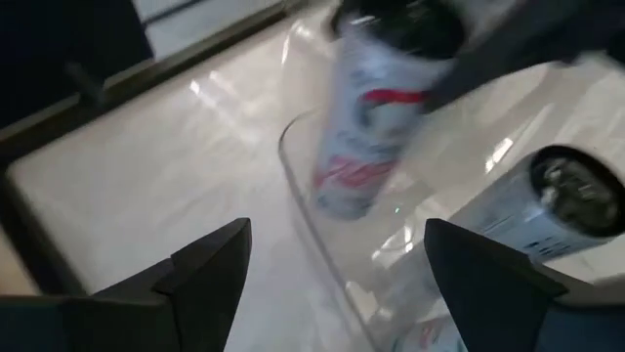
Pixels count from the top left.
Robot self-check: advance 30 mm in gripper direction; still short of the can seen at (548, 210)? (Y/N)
Y
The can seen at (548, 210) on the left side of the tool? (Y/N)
N
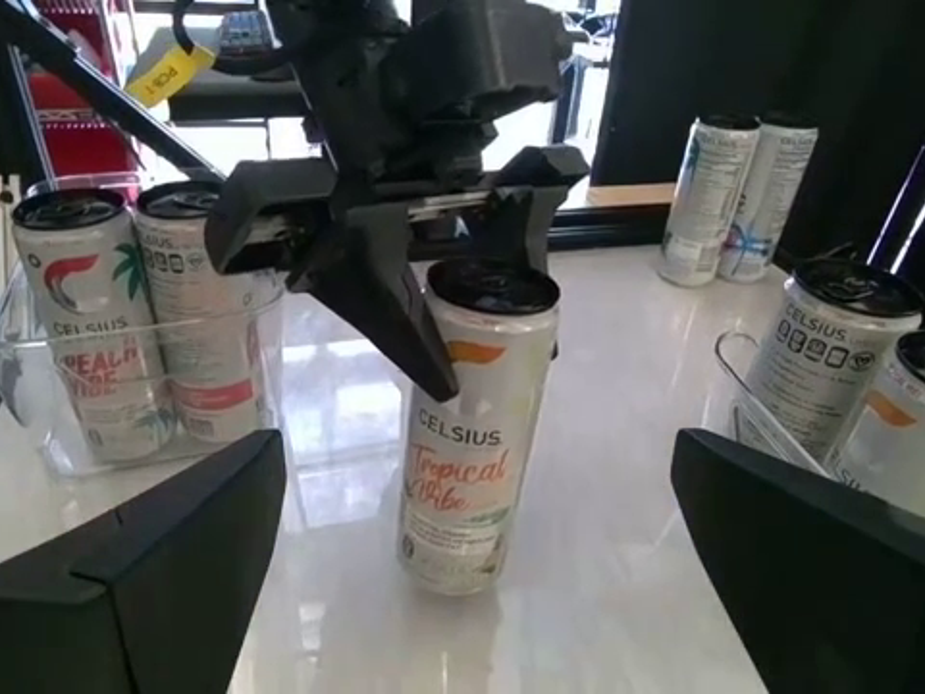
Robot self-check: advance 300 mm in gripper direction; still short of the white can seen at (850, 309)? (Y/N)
N
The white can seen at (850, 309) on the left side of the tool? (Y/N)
N
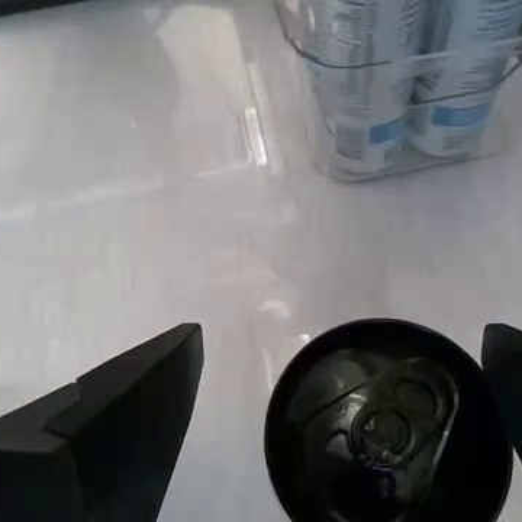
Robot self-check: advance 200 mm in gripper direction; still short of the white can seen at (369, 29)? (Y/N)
N
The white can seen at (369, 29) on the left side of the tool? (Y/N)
N
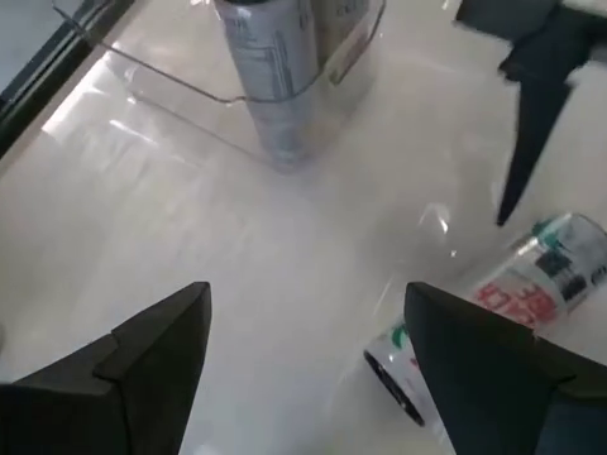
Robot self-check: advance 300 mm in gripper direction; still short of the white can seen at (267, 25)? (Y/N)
N
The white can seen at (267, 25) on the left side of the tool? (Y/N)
Y
